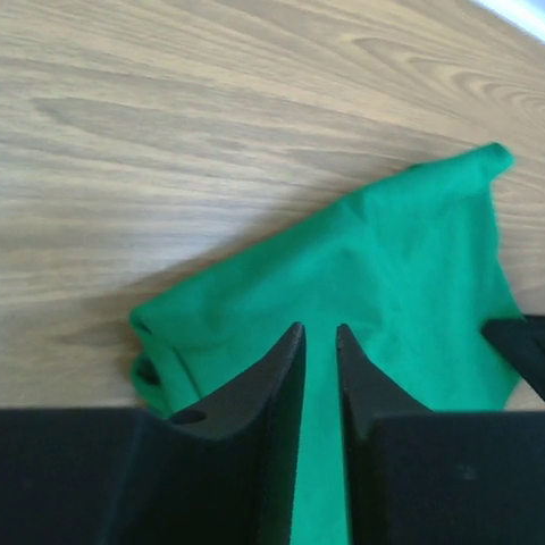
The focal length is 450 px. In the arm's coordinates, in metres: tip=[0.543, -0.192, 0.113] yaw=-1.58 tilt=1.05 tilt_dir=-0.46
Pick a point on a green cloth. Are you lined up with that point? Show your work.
Green cloth: pixel (396, 263)
Going straight down, the gripper lands at: (239, 322)
Gap right in the image ≈ 0.105 m
Gap up in the image ≈ 0.030 m
Image right, in the arm's axes = (cos(yaw), sin(yaw)) = (cos(-1.58), sin(-1.58)) = (-0.009, -1.000)
Image up, in the arm's axes = (-sin(yaw), cos(yaw)) = (1.000, -0.009)
Move = gap right × image right + gap up × image up = 0.105 × (-0.009, -1.000) + 0.030 × (1.000, -0.009) = (0.029, -0.105) m
Goal = tip + move = (0.543, -0.192) + (0.029, -0.105) = (0.572, -0.297) m
Distance to move = √(0.029² + (-0.105)²) = 0.109 m
Lined up (within 0.02 m)? 0.109 ≥ 0.02, so no
